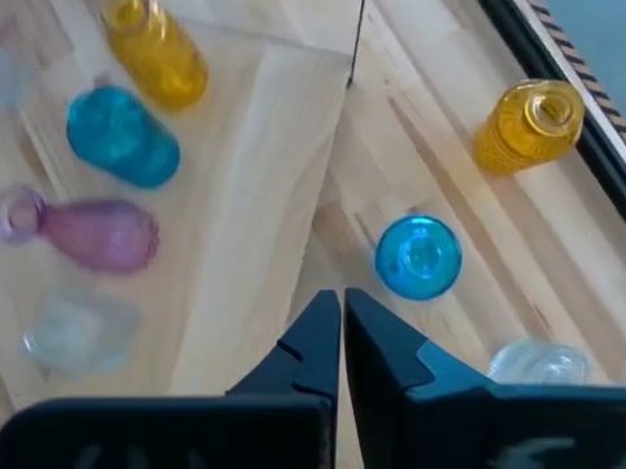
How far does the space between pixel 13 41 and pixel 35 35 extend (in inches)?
1.03

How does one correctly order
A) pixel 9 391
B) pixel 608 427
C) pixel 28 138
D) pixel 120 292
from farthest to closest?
1. pixel 28 138
2. pixel 9 391
3. pixel 120 292
4. pixel 608 427

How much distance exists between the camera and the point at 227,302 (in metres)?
0.38

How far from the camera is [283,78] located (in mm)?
407

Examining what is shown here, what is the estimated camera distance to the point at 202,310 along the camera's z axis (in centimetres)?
38.3

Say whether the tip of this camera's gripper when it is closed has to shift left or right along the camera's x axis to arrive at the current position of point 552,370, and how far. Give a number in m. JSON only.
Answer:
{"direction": "right", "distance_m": 0.185}

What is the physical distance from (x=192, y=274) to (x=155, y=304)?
1.70 inches

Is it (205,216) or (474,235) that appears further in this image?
(474,235)

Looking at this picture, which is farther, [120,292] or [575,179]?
[575,179]

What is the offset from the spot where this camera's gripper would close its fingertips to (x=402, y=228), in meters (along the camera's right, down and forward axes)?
(0.066, -0.024, 0.245)

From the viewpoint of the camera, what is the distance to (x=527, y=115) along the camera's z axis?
0.35m

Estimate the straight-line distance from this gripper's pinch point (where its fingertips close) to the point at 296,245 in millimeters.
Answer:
280

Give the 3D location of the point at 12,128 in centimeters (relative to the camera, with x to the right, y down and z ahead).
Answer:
(-33.0, -11.7, 45.2)

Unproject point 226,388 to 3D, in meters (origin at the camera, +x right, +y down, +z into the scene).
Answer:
(-0.077, 0.137, 0.374)

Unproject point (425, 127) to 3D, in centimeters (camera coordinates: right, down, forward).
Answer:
(11.7, -11.2, 44.6)

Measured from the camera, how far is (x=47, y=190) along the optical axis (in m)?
0.44

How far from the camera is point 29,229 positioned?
0.25m

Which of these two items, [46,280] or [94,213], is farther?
[46,280]

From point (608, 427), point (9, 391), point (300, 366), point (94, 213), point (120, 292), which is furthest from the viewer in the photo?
point (9, 391)

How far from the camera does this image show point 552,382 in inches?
13.53

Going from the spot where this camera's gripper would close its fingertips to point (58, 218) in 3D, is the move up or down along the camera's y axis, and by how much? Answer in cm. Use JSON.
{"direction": "up", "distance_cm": 2.9}

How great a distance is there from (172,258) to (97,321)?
8.9 cm

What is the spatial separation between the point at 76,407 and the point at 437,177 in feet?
1.43

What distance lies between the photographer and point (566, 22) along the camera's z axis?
1345 mm

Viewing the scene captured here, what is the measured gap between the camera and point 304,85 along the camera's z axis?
0.41 m

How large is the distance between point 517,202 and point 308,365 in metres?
0.42

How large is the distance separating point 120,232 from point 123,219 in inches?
0.45
